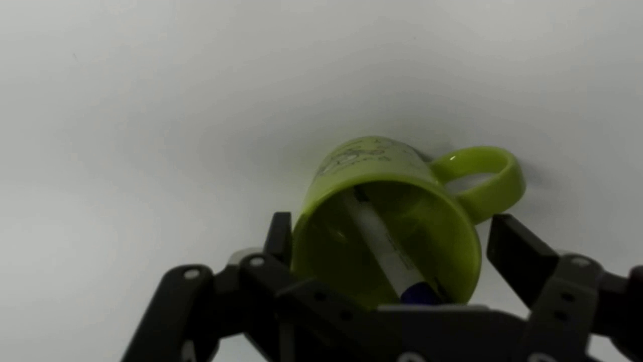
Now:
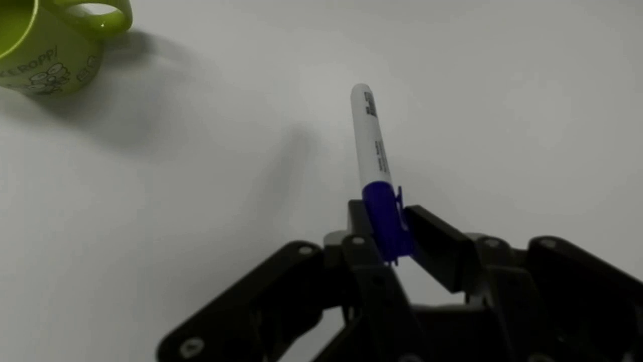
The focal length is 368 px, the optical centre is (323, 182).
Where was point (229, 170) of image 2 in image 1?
hidden
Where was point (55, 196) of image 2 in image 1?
hidden
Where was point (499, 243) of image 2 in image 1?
on the gripper
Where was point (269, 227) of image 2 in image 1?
hidden
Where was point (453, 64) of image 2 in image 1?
out of view
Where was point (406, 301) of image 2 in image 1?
on the gripper
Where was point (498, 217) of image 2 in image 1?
out of view
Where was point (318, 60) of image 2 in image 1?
out of view
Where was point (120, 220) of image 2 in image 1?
hidden
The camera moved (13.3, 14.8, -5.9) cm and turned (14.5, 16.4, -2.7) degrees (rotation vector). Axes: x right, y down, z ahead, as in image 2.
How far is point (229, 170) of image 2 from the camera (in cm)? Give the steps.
Match in image 1: hidden, so can't triangulate
Estimated depth ≈ 32.1 cm
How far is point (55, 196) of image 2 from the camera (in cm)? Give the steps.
Match in image 1: hidden, so can't triangulate
Estimated depth ≈ 29.6 cm
